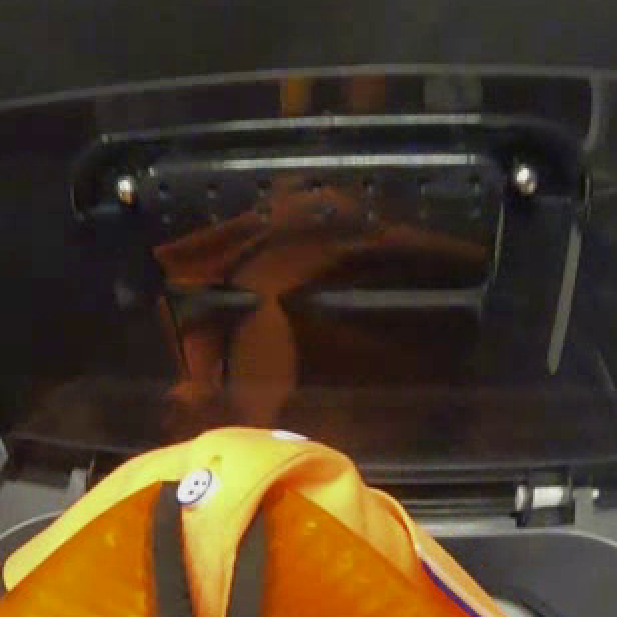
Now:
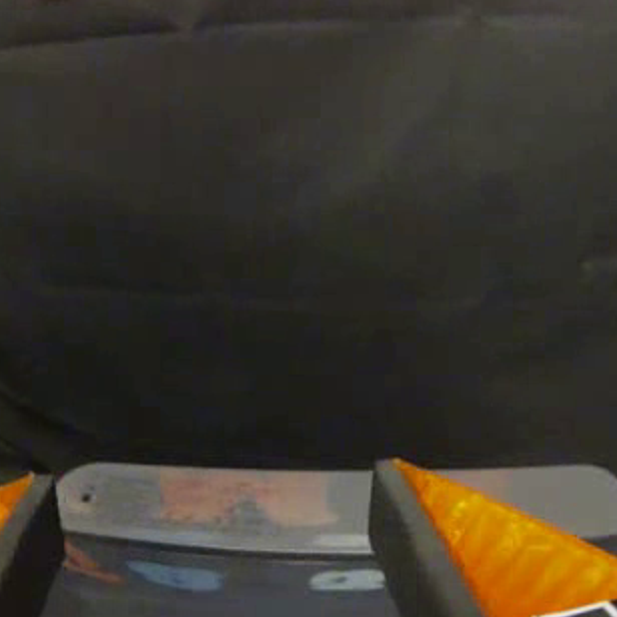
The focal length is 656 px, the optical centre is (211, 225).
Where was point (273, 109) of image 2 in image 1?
[280, 25]
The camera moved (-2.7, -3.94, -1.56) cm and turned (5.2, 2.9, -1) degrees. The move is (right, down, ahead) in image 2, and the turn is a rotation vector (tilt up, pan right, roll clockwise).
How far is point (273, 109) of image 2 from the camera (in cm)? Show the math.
Match in image 1: (280, 25)
Lens distortion: too large to triangulate
Depth by eye ≈ 76.6 cm
